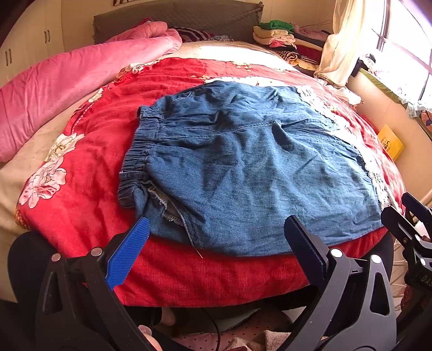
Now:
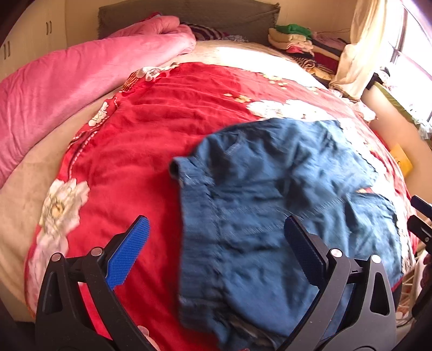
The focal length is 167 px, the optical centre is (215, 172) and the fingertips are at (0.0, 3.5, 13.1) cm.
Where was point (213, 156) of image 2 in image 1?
[167, 105]
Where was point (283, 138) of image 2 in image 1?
[222, 92]
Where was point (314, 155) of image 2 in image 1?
[253, 102]
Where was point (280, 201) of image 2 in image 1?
[210, 125]
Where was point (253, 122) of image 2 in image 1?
[200, 85]
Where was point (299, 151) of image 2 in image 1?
[236, 98]
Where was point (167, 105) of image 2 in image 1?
[144, 84]
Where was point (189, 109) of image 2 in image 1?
[158, 84]
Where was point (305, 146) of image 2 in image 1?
[243, 96]
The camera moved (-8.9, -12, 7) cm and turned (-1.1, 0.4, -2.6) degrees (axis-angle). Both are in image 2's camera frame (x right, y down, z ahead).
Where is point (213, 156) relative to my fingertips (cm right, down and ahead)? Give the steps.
Match in image 1: (167, 105)
Lens distortion: too large to triangulate
Estimated depth: about 22.6 cm
Right of the camera = (x - centre x) * depth / focal length = (213 - 215) * 22.6 / 167 = -0.3 cm
Down from the camera = (y - centre y) * depth / focal length = (156 - 172) * 22.6 / 167 = -2.2 cm
Offset = (right, down, depth) - fingertips = (-0.3, -2.2, 22.6) - (0.0, 3.5, 13.1) = (-0.3, -5.7, 9.5) cm
If I closed now, would that point be between the fingertips? no
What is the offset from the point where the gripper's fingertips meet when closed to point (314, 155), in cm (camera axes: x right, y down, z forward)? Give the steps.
Match in image 1: (253, 102)
Lens distortion: too large to triangulate
Estimated depth: about 24.7 cm
Right of the camera: about 16.9 cm
Down from the camera: about -2.9 cm
Offset = (right, down, depth) - fingertips = (16.9, -2.9, 24.7) - (0.0, 3.5, 13.1) = (16.9, -6.4, 11.6) cm
If I closed now, would that point be between the fingertips? no
